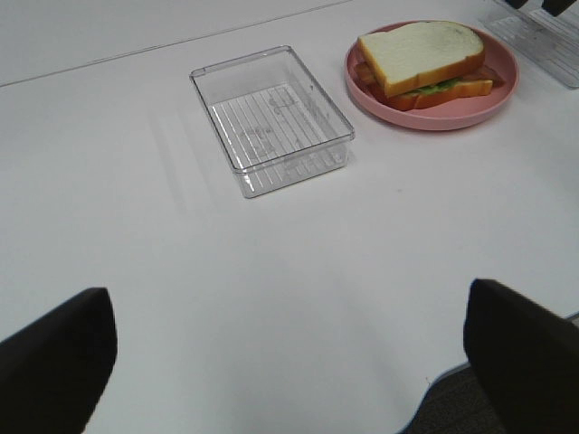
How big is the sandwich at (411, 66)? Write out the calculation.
Physical size ≈ 14.7 cm
Endpoints: (358, 78), (484, 51)
Apparent size = √((484 - 358)² + (78 - 51)²) = 129 px
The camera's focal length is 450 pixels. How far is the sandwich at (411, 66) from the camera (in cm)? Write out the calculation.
Depth = focal length · physical size / apparent size = 450 · 14.7 / 129 = 51.3 cm
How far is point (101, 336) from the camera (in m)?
0.112
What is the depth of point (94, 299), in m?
0.109
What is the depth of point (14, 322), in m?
0.394
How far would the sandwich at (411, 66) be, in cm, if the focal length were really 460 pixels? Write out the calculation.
Depth = focal length · physical size / apparent size = 460 · 14.7 / 129 = 52.4 cm
